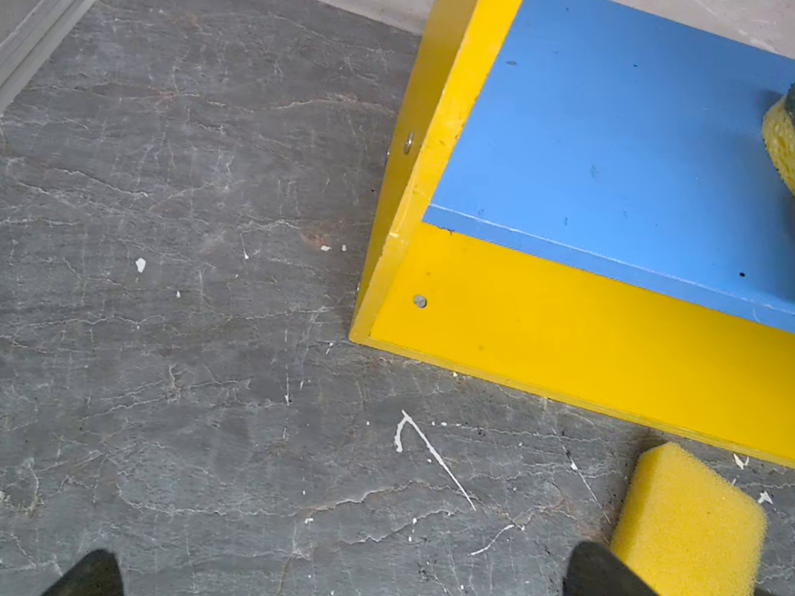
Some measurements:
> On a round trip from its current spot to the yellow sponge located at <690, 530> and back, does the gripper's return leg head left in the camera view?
yes
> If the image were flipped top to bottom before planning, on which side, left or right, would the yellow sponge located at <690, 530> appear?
right
